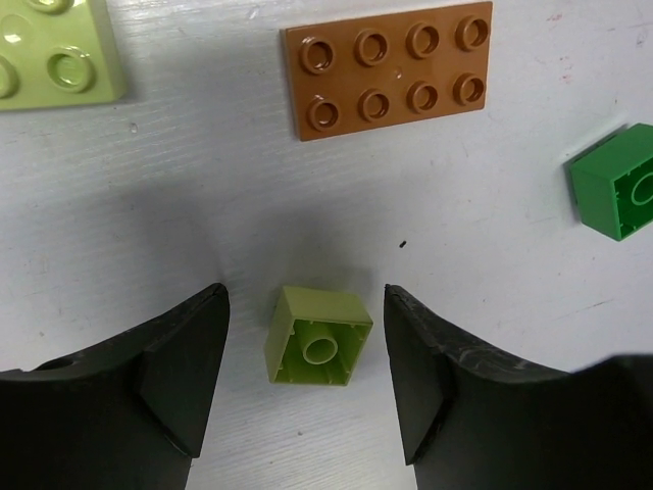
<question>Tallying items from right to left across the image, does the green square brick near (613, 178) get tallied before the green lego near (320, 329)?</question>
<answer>yes</answer>
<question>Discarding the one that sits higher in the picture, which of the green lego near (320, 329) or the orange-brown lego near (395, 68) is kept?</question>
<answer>the green lego</answer>
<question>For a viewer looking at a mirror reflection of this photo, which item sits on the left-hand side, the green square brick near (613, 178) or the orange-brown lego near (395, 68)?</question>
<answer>the green square brick</answer>
